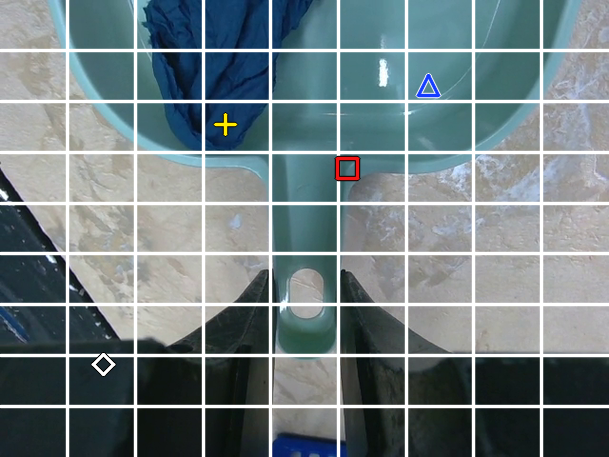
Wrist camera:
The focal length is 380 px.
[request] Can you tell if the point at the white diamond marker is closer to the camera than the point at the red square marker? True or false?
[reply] True
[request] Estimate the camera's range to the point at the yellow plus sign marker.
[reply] 10.9 centimeters
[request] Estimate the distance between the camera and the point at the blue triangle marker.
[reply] 12.9 centimeters
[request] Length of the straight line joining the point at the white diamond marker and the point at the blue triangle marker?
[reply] 12.9 centimeters
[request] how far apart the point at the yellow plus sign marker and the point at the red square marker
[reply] 3.9 centimeters
